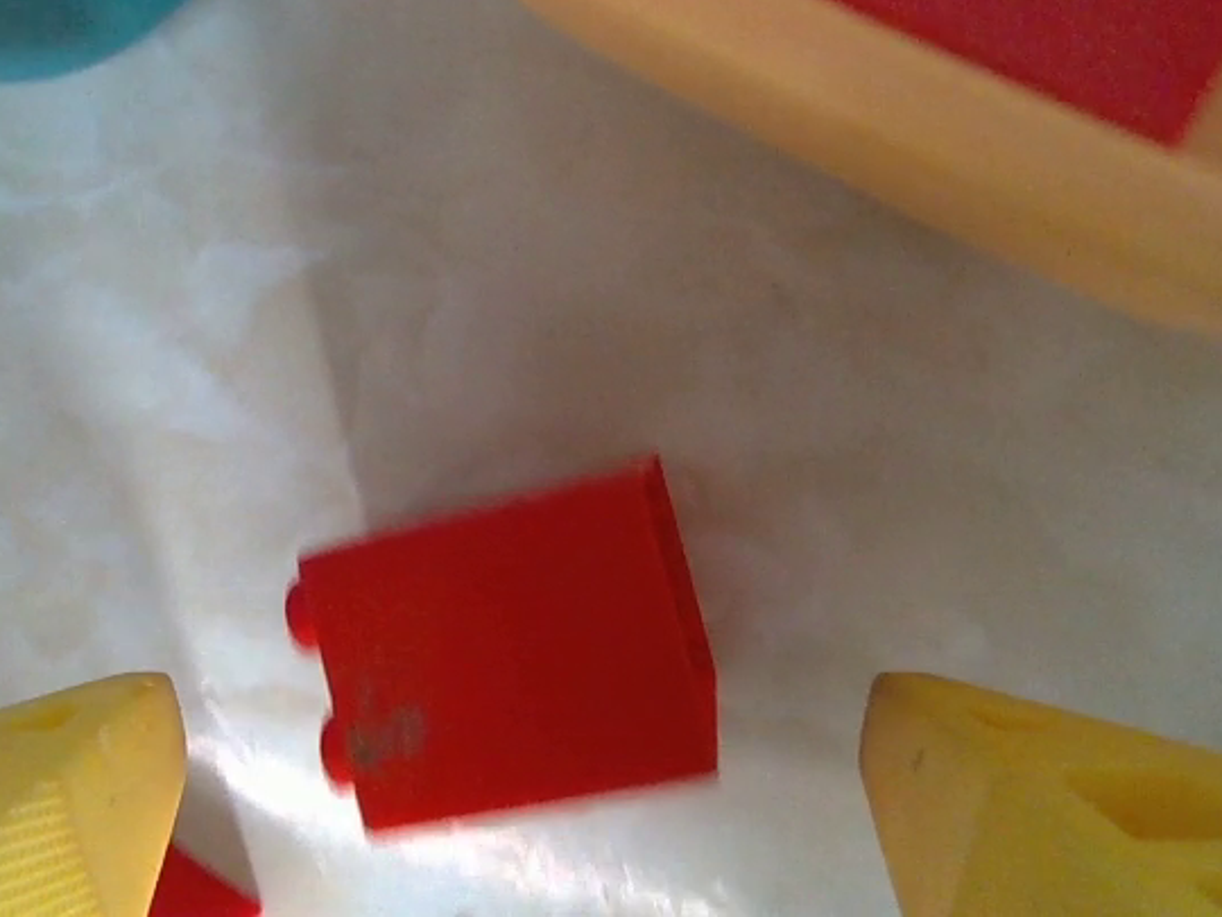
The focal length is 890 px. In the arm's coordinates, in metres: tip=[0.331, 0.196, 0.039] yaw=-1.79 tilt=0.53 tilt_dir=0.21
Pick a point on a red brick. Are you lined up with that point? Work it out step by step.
Red brick: at (508, 646)
Going straight down, the gripper lands at: (524, 719)
Error right in the image ≈ -0.001 m
Error up in the image ≈ 0.008 m
Image right, in the arm's axes = (cos(yaw), sin(yaw)) = (cos(-1.79), sin(-1.79)) = (-0.217, -0.976)
Image up, in the arm's axes = (-sin(yaw), cos(yaw)) = (0.976, -0.217)
Move = error right · image right + error up · image up = -0.001 · (-0.217, -0.976) + 0.008 · (0.976, -0.217) = (0.008, -0.001) m
Goal = tip + move = (0.331, 0.196) + (0.008, -0.001) = (0.339, 0.195) m
Distance to move = √(0.008² + (-0.001)²) = 0.008 m
Lined up (within 0.02 m)? 0.008 < 0.02, so yes
